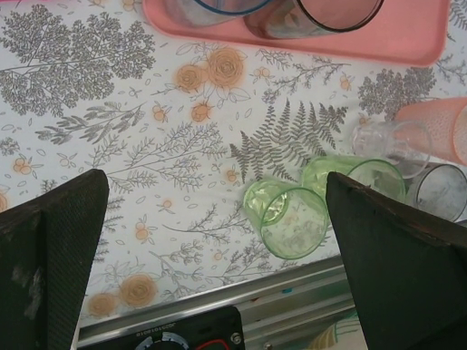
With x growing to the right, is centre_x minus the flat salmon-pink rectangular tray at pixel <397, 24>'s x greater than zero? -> no
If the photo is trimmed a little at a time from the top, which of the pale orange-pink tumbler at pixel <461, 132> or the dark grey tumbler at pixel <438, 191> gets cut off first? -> the pale orange-pink tumbler
